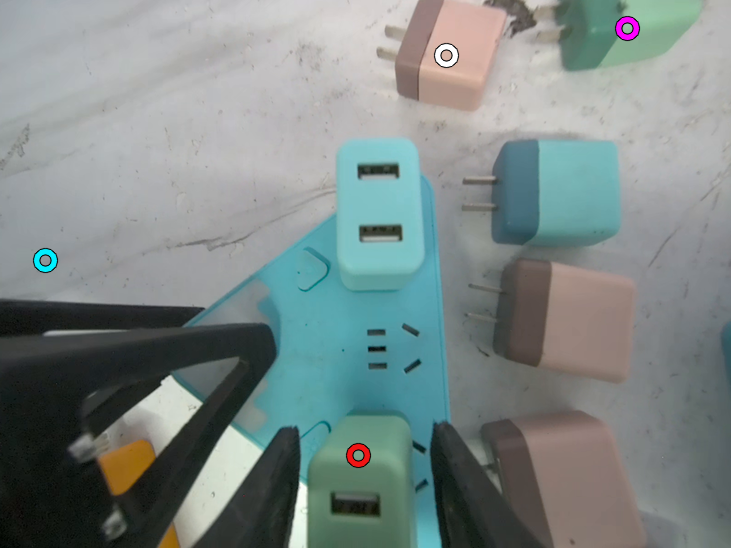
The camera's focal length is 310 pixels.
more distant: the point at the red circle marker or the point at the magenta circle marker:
The point at the magenta circle marker
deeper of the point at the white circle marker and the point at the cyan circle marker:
The point at the cyan circle marker
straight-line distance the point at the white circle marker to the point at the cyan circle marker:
29 cm
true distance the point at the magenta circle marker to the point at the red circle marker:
20 cm
